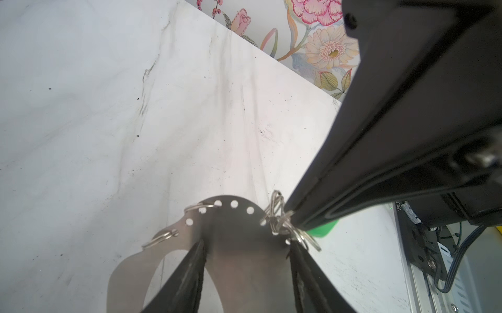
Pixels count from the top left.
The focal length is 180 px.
what correction lines the end effector up with the plate seen at (236, 230)? horizontal and vertical
left by 6 mm, then up by 2 mm
Forward gap along the tool axis between gripper tips and the plate seen at (236, 230)?
12 mm
